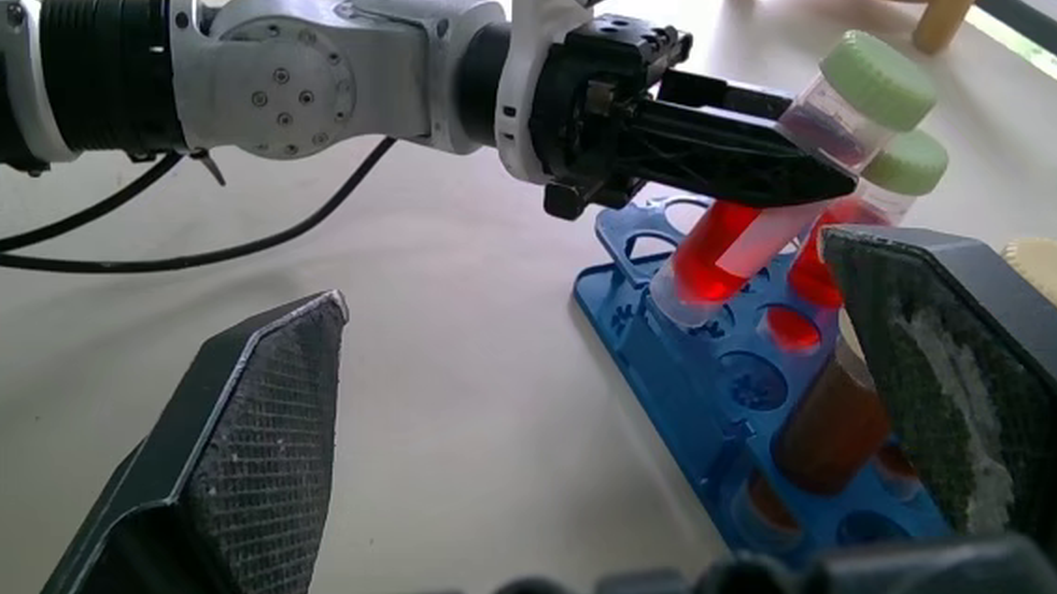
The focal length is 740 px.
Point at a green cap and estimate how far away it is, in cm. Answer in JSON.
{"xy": [878, 81], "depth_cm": 21.0}
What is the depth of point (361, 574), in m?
0.235
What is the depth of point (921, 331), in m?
0.079
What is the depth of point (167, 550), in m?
0.062
